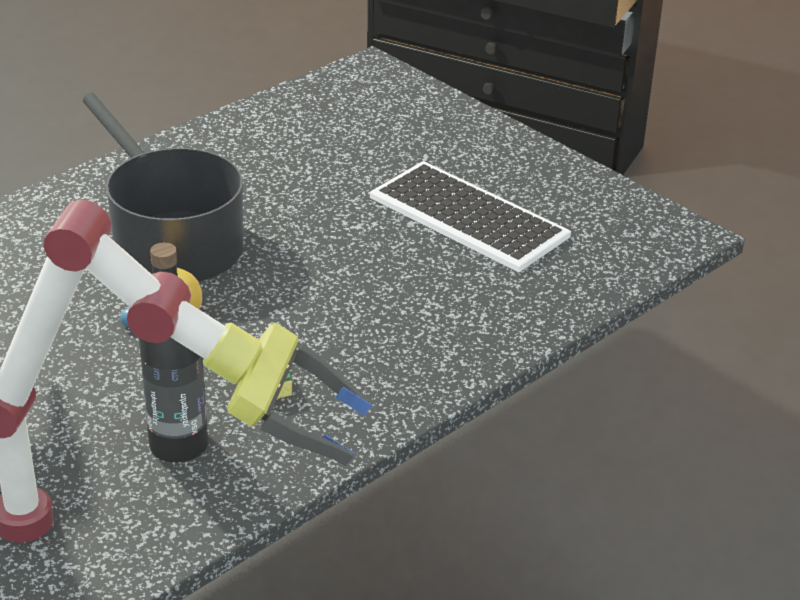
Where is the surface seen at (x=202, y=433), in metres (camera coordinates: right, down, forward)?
(-0.250, 0.169, 1.974)

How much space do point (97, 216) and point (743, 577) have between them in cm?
152.1

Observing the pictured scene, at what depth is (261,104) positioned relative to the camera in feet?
8.942

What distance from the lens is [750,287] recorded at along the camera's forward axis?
3.383 meters

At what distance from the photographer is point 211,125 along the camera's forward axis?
8.735 feet

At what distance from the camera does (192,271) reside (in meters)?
2.278

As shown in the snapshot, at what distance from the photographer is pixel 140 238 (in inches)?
88.46

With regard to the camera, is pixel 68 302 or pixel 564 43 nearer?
pixel 68 302

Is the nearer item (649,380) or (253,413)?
(253,413)

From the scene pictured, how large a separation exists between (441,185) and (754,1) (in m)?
2.373

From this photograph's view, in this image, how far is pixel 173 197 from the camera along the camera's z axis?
7.944 ft

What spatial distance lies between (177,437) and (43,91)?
7.452 ft

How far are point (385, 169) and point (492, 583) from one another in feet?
2.392

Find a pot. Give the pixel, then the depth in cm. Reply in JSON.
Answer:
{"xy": [174, 196], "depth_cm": 242.1}

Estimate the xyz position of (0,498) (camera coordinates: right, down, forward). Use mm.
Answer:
(-479, 238, 1865)

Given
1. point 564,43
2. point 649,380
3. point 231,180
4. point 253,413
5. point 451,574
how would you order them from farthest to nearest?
point 564,43 → point 649,380 → point 451,574 → point 231,180 → point 253,413

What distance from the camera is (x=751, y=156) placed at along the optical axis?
3.832 m

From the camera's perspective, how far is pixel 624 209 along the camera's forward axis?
2479 mm
